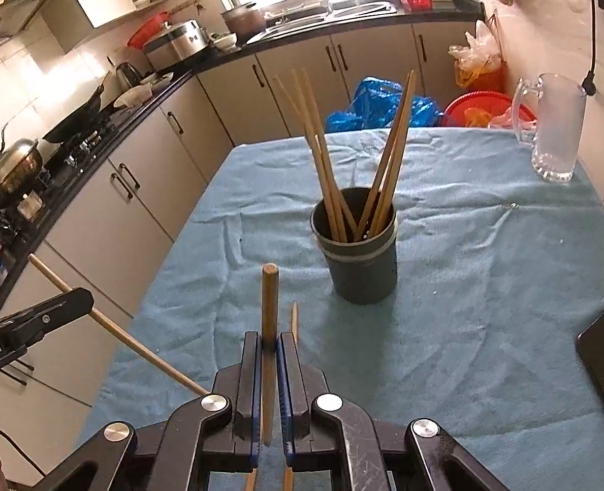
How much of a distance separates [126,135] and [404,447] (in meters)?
1.28

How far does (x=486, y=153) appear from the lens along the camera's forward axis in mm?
438

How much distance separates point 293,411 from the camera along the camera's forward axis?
7.5cm

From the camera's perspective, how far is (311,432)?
2.80 inches

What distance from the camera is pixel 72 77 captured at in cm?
116.1

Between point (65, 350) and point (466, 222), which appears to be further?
point (65, 350)

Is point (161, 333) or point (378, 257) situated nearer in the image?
point (378, 257)

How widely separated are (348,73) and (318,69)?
5.50 inches

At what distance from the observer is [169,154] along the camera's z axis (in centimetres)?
125.4

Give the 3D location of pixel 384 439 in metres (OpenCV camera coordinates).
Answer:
(0.023, 0.050, 0.068)

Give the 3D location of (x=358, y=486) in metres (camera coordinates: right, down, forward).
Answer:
(0.014, 0.049, 0.050)

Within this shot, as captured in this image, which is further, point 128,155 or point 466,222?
point 128,155

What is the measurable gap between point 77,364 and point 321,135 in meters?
1.04

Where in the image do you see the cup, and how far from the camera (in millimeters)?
[362,273], 291 millimeters

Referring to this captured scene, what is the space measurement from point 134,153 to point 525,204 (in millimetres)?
1238

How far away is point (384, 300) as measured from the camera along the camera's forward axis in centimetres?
33.2

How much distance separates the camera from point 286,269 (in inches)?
15.62

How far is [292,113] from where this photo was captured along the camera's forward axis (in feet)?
4.99
